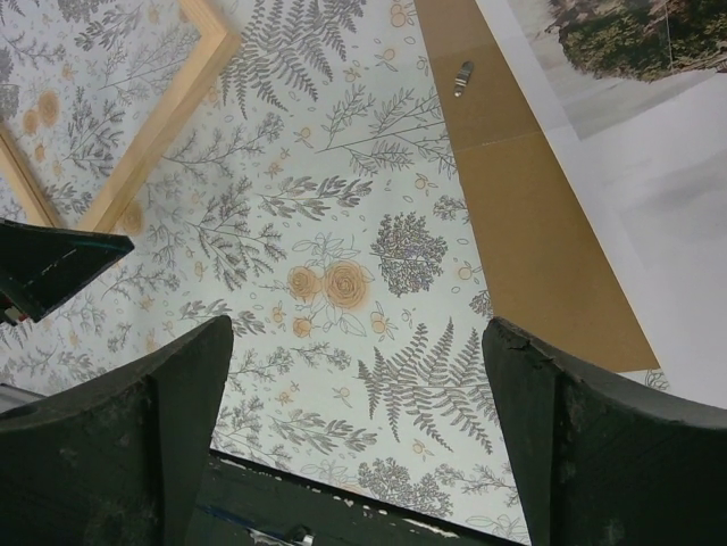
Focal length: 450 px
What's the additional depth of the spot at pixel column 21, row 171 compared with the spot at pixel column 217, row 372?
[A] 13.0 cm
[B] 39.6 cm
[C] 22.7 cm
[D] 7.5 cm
[B]
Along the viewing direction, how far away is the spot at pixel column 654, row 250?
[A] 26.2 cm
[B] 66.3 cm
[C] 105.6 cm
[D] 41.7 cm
[A]
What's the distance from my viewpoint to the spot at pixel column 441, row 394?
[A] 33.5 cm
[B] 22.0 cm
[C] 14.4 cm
[A]
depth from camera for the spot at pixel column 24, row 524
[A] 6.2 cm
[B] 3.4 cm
[A]
